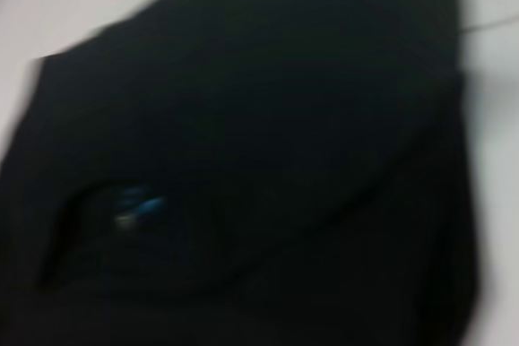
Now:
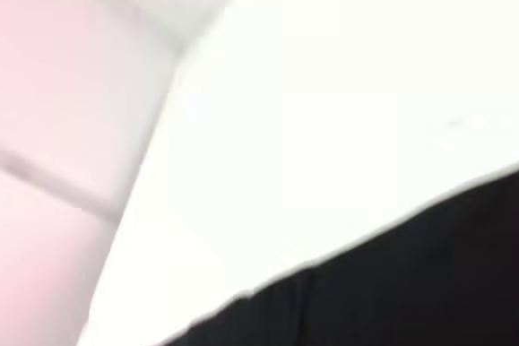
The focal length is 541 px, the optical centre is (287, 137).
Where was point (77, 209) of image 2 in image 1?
out of view
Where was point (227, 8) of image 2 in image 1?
out of view
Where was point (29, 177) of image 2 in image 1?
out of view
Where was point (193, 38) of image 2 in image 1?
out of view
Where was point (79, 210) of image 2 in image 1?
out of view
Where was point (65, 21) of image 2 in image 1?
out of view
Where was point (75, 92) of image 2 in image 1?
out of view
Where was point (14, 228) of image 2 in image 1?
out of view
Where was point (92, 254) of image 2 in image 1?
out of view
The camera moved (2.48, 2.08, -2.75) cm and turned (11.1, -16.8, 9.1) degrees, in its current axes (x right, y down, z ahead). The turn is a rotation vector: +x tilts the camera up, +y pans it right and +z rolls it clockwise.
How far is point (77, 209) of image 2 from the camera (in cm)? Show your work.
Same point in image 1: out of view, so can't triangulate
Estimated depth ≈ 100.5 cm
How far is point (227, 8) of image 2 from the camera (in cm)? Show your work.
Same point in image 1: out of view, so can't triangulate
Estimated depth ≈ 110.0 cm
